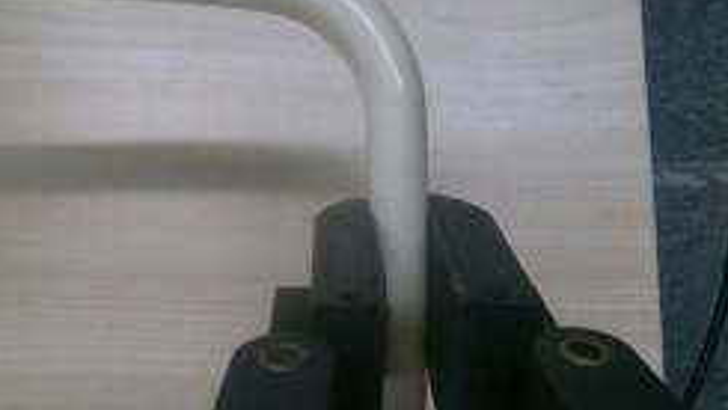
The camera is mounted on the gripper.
<question>For the surface at (494, 46) and the surface at (714, 355), whose distance to the camera is larger? Return JSON.</question>
<answer>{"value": "surface at (714, 355)"}</answer>
<question>Find the depth of the surface at (200, 375). Give it in cm. Return JSON.</question>
<answer>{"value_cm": 18.0}</answer>
<question>From this vantage point, how far off is the surface at (545, 170), in cm? Return JSON.</question>
<answer>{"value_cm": 18.2}</answer>
<question>Which has the lower depth value, the surface at (307, 200) or the surface at (667, 206)? Return JSON.</question>
<answer>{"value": "surface at (307, 200)"}</answer>
<question>How much distance separates the camera from the surface at (631, 322), in cm? Return JSON.</question>
<answer>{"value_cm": 17.8}</answer>
<question>Based on this photo, what's the distance between the surface at (631, 322) and the surface at (714, 355), in cm? Return JSON.</question>
<answer>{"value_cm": 73.0}</answer>
